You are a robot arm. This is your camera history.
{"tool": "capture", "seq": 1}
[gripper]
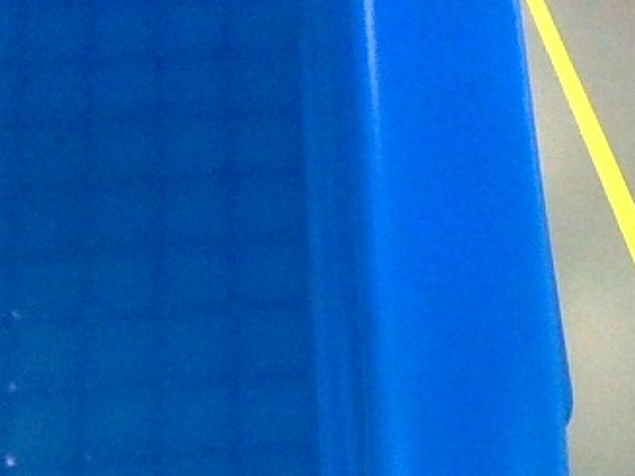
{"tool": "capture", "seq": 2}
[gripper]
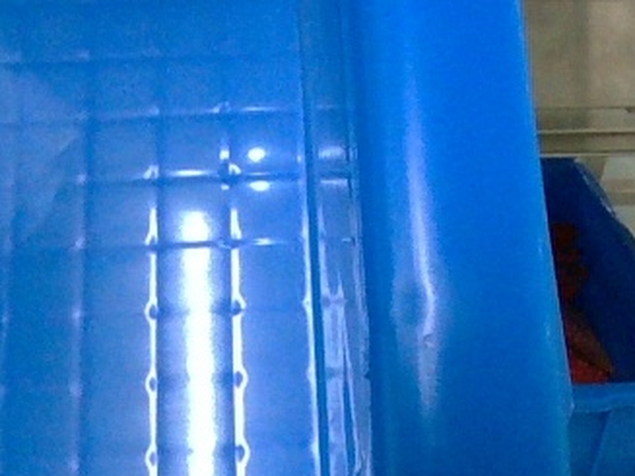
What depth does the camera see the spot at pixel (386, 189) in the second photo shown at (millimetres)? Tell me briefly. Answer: Around 72 mm.
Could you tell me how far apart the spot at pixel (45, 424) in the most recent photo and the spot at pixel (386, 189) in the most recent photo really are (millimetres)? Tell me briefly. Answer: It comes to 180 mm.
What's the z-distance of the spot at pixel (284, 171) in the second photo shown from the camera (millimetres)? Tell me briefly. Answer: It's 249 mm away.
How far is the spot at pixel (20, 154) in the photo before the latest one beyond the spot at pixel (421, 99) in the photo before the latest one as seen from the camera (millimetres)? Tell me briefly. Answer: About 175 mm further away.
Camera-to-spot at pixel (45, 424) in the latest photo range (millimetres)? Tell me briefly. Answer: I'd estimate 221 mm.
